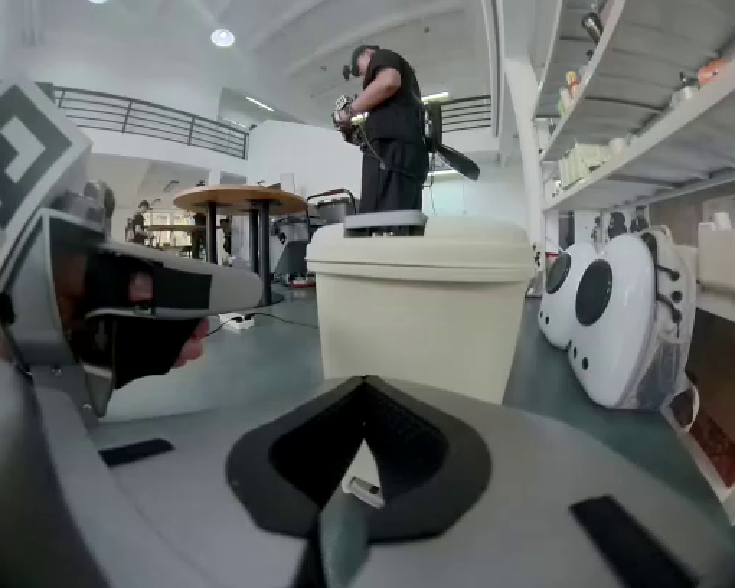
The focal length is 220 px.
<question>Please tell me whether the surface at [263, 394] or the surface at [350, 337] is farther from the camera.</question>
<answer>The surface at [263, 394] is farther.</answer>
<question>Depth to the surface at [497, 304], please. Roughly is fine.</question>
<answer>Depth: 14cm.</answer>
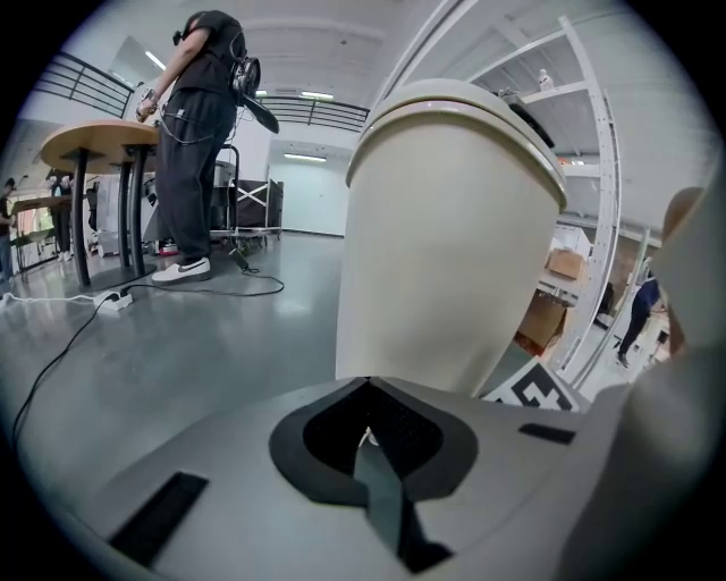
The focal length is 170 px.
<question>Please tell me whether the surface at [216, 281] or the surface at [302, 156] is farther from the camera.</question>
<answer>The surface at [302, 156] is farther.</answer>
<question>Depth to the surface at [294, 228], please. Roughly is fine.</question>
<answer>Depth: 451cm.</answer>
